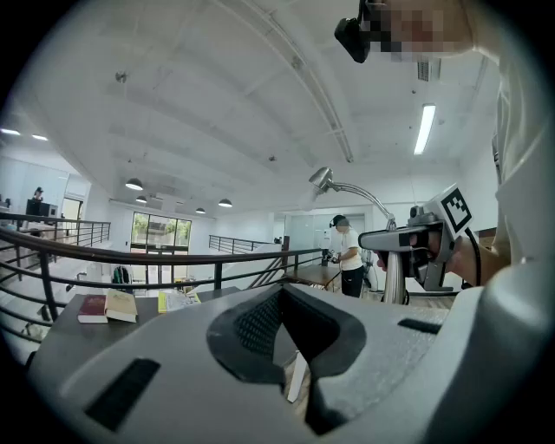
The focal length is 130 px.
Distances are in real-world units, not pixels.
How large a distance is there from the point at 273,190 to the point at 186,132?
350.9cm

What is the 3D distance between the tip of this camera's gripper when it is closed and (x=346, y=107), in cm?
286.9

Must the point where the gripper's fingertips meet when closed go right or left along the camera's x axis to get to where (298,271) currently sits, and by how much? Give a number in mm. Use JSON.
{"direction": "right", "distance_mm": 322}

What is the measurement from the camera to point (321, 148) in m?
3.353

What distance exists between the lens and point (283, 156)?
13.096 feet

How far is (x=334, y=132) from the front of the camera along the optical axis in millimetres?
2321

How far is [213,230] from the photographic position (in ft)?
25.870

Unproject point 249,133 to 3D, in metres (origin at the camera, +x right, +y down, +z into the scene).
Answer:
(-0.774, -2.308, 3.043)

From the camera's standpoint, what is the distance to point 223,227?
7248 mm

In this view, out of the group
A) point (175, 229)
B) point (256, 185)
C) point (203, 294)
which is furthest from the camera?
point (175, 229)

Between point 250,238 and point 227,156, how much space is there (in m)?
3.559

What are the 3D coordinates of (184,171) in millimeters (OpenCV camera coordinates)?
(-3921, -2080, 4564)

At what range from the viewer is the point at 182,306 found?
0.601 metres

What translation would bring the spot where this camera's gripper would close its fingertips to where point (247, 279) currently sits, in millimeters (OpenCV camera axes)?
(-803, 1446, 3028)

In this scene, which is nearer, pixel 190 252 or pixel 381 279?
pixel 381 279

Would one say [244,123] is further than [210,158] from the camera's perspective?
No

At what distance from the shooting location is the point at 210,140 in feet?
10.584

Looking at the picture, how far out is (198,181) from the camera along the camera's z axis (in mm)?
5257

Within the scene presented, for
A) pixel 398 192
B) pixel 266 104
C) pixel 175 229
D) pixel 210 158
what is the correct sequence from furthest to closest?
pixel 175 229 → pixel 210 158 → pixel 398 192 → pixel 266 104

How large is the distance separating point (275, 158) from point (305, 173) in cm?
189.6

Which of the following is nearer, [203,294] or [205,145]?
[203,294]

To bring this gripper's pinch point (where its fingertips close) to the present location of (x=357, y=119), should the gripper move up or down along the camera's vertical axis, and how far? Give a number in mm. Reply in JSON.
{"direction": "up", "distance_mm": 2158}

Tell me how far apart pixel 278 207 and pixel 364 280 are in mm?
3792

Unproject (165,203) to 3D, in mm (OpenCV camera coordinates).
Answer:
(-5608, -884, 5261)

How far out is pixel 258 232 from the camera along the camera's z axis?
5.590 m

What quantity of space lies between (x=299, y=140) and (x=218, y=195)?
543.6 centimetres

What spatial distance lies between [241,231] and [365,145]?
232.34 inches
